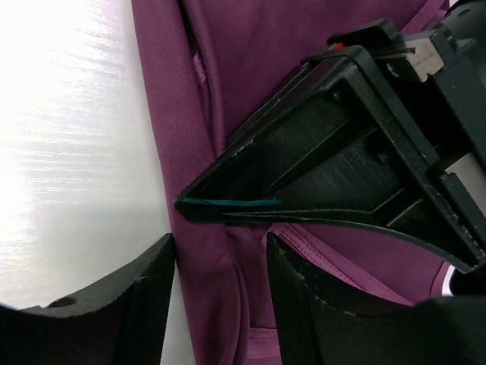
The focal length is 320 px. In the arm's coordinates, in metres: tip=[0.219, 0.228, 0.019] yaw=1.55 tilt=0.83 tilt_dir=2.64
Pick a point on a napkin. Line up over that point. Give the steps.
Napkin: at (232, 271)
Where the gripper would land: (217, 242)
Error right in the image ≈ 0.008 m
Error up in the image ≈ -0.016 m
Image right, in the arm's axes = (cos(yaw), sin(yaw)) = (cos(1.55), sin(1.55)) = (0.021, 1.000)
Image up, in the arm's axes = (-sin(yaw), cos(yaw)) = (-1.000, 0.021)
Move = error right · image right + error up · image up = 0.008 · (0.021, 1.000) + (-0.016) · (-1.000, 0.021) = (0.016, 0.008) m
Goal = tip + move = (0.219, 0.228) + (0.016, 0.008) = (0.235, 0.236) m
Length of the move = √(0.016² + 0.008²) = 0.018 m
Lined up to begin with (within 0.02 m)? 0.018 < 0.02, so yes
